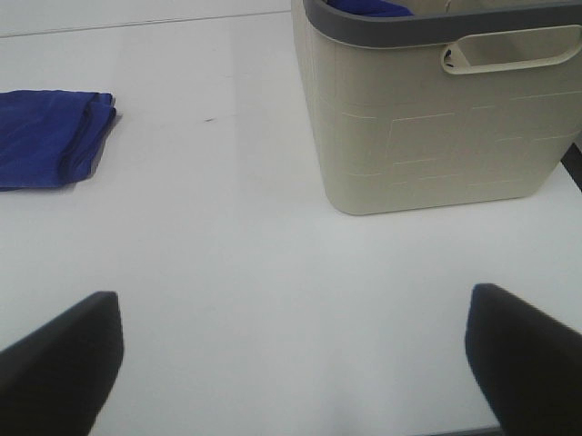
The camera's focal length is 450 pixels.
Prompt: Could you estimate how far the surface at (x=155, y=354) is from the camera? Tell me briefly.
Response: 37.1 centimetres or so.

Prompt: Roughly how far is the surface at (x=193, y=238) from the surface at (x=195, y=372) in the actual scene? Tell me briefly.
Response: 13.0 centimetres or so.

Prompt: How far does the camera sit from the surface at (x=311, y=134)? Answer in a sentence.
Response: It's about 53.2 centimetres away.

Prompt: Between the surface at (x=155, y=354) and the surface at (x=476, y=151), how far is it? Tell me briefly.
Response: Close to 31.4 centimetres.

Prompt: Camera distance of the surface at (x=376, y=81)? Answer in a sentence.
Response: That's 31.4 centimetres.

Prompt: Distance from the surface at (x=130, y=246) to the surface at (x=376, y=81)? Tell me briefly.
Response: Just about 27.7 centimetres.

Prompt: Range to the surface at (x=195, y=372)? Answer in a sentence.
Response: Its depth is about 36.1 centimetres.

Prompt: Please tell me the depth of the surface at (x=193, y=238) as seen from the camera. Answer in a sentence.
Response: It's roughly 44.3 centimetres from the lens.

